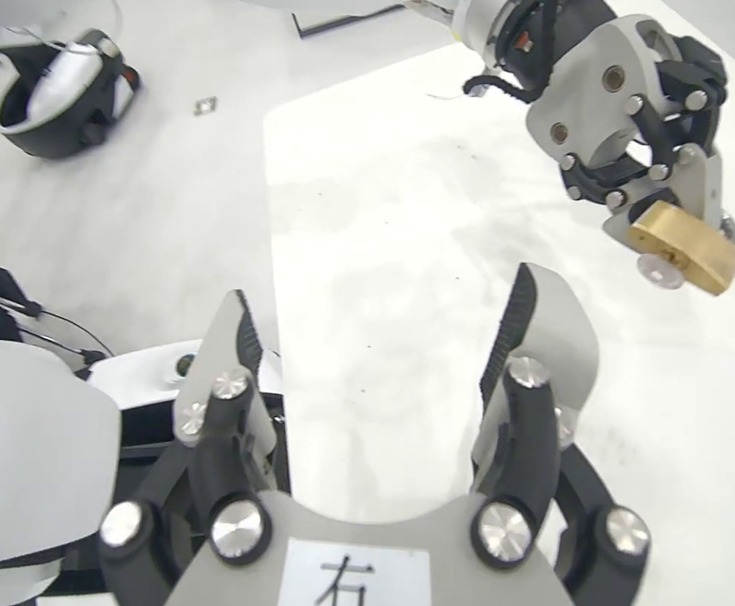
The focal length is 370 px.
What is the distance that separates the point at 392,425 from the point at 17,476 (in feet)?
1.091

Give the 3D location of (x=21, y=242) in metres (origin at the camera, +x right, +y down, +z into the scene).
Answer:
(-1.820, -0.317, 1.738)

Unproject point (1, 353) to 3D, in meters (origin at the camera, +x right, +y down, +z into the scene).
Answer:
(-0.330, 0.047, 0.299)

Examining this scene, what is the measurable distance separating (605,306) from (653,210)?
0.535 feet

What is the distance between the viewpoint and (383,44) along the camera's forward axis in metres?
1.681

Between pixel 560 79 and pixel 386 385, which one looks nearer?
pixel 560 79

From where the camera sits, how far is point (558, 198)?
0.357 m

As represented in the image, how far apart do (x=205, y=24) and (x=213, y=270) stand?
6.954ft

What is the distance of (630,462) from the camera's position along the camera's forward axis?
253mm

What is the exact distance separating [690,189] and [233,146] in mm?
1782

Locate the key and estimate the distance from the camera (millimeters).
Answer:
[658, 268], 167 millimeters

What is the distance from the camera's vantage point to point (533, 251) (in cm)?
34.1

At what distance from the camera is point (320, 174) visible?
17.91 inches

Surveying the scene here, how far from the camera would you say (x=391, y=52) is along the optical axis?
1640mm

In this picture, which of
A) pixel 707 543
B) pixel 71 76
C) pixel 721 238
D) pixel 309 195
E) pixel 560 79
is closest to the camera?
pixel 721 238

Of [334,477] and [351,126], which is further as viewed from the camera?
[351,126]

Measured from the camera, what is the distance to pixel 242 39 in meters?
2.057

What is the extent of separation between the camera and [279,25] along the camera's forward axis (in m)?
2.019
